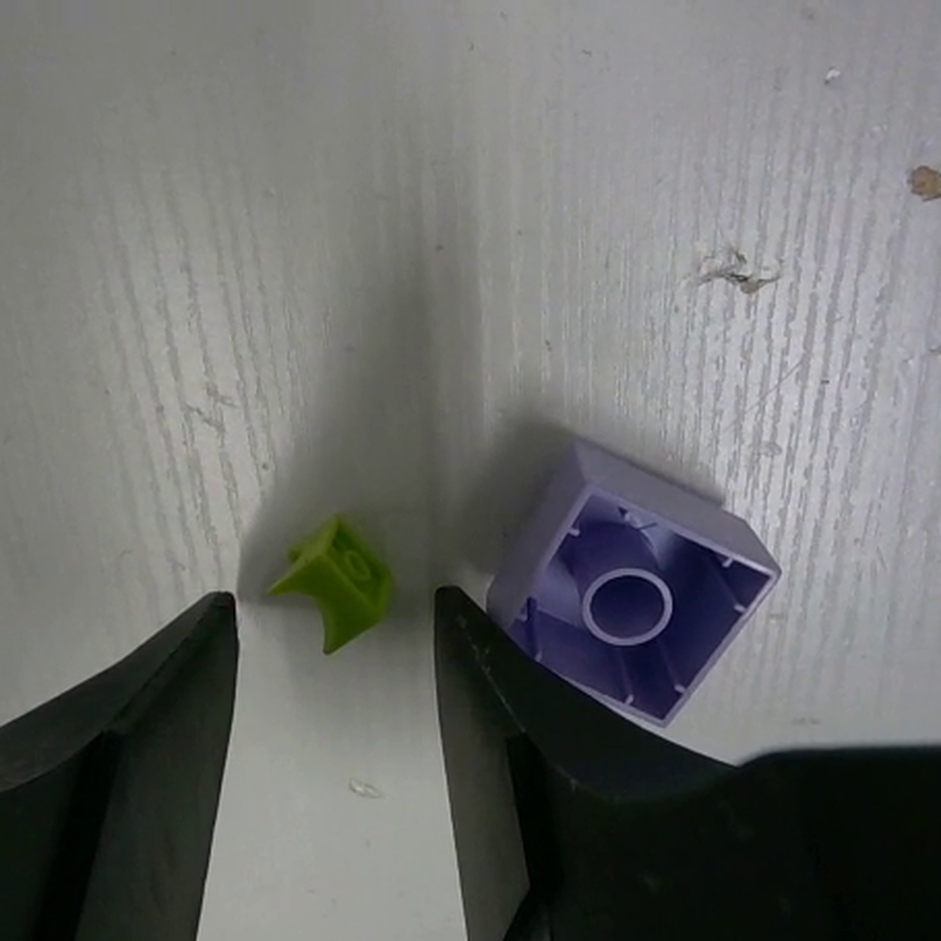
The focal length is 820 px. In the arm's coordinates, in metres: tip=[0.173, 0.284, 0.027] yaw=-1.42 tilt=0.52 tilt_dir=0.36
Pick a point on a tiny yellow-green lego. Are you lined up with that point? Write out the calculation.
Tiny yellow-green lego: pixel (338, 582)
Spot straight below the gripper: (335, 607)
Offset right in the image ≈ 0.001 m
Offset up in the image ≈ 0.007 m
Image right, in the arm's axes = (cos(yaw), sin(yaw)) = (cos(-1.42), sin(-1.42)) = (0.150, -0.989)
Image up, in the arm's axes = (-sin(yaw), cos(yaw)) = (0.989, 0.150)
Move = offset right * image right + offset up * image up = 0.001 * (0.150, -0.989) + 0.007 * (0.989, 0.150) = (0.007, 0.000) m
Goal = tip + move = (0.173, 0.284) + (0.007, 0.000) = (0.180, 0.284) m
Distance to move = sqrt(0.007^2 + 0.000^2) = 0.007 m
Lined up (within 0.02 m)? 0.007 < 0.02, so yes
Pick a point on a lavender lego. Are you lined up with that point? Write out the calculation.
Lavender lego: pixel (633, 600)
Spot straight below the gripper: (335, 607)
Offset right in the image ≈ 0.049 m
Offset up in the image ≈ 0.010 m
Image right, in the arm's axes = (cos(yaw), sin(yaw)) = (cos(-1.42), sin(-1.42)) = (0.150, -0.989)
Image up, in the arm's axes = (-sin(yaw), cos(yaw)) = (0.989, 0.150)
Move = offset right * image right + offset up * image up = 0.049 * (0.150, -0.989) + 0.010 * (0.989, 0.150) = (0.017, -0.047) m
Goal = tip + move = (0.173, 0.284) + (0.017, -0.047) = (0.190, 0.237) m
Distance to move = sqrt(0.017^2 + (-0.047)^2) = 0.050 m
Lined up (within 0.02 m)? 0.050 >= 0.02, so no
